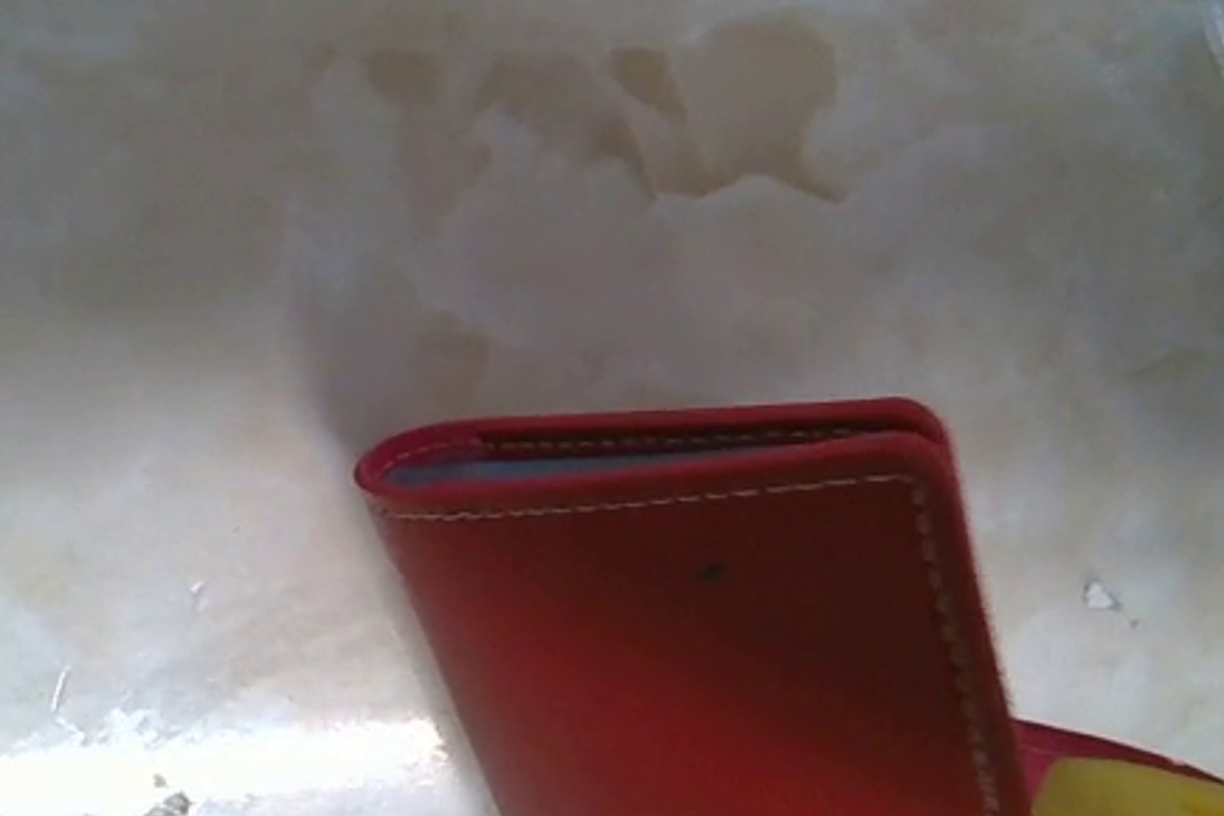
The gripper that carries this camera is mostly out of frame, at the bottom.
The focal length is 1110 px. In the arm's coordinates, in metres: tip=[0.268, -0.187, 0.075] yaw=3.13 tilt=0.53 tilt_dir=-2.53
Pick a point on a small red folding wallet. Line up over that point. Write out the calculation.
Small red folding wallet: pixel (707, 634)
Going straight down, the gripper lands at: (277, 591)
Gap right in the image ≈ 0.027 m
Gap up in the image ≈ 0.009 m, ignoring height (the point only appears below the landing spot because of the viewpoint)
Image right, in the arm's axes = (cos(yaw), sin(yaw)) = (cos(3.13), sin(3.13)) = (-1.000, 0.012)
Image up, in the arm's axes = (-sin(yaw), cos(yaw)) = (-0.012, -1.000)
Move = gap right × image right + gap up × image up = 0.027 × (-1.000, 0.012) + 0.009 × (-0.012, -1.000) = (-0.027, -0.009) m
New position = tip + move = (0.268, -0.187) + (-0.027, -0.009) = (0.241, -0.196) m
Length of the move = √((-0.027)² + (-0.009)²) = 0.028 m
Lined up already (within 0.02 m)? 0.028 ≥ 0.02, so no
